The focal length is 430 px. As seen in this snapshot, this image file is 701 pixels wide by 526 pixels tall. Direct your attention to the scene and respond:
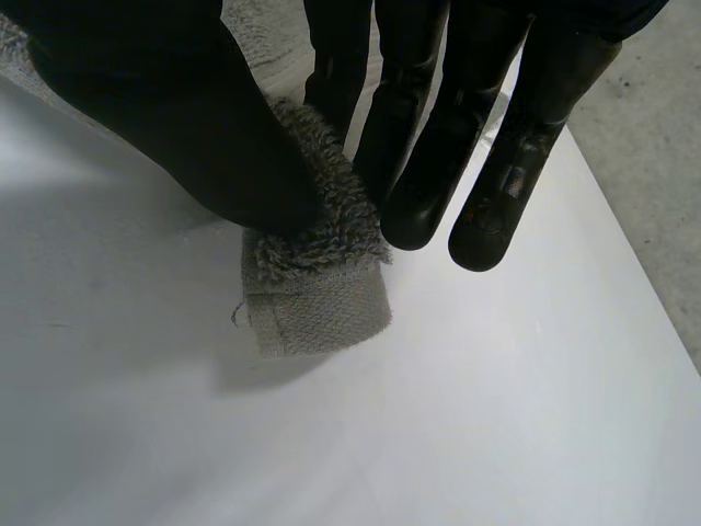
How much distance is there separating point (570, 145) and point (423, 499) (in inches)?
20.34

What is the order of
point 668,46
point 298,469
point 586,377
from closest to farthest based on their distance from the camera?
point 298,469, point 586,377, point 668,46

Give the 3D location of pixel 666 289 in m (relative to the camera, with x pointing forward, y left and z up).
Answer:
(0.547, -0.409, -0.039)

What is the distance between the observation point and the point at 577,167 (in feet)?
1.744

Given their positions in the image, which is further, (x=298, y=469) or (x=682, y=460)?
(x=682, y=460)

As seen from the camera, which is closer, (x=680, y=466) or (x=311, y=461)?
(x=311, y=461)

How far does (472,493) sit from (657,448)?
0.867 feet

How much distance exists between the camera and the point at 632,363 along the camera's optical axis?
38.1 centimetres

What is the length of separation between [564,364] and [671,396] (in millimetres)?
236

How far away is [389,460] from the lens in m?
0.167

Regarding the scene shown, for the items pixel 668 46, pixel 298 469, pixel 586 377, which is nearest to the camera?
pixel 298 469

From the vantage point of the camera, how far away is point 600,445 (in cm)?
28.3

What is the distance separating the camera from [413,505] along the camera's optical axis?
0.543 ft

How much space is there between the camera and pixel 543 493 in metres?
0.222

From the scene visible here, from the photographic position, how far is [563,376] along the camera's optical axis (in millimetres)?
282

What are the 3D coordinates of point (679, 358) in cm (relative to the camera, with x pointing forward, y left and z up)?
(50.3, -39.2, -11.7)

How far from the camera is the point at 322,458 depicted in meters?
0.151

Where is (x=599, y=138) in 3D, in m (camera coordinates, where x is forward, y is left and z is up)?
(0.555, -0.328, 0.157)

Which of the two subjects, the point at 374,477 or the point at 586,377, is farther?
the point at 586,377

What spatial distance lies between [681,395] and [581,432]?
28.0cm

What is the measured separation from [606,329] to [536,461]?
0.629ft

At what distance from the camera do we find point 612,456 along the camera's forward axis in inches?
11.39

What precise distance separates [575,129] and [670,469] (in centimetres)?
40.8
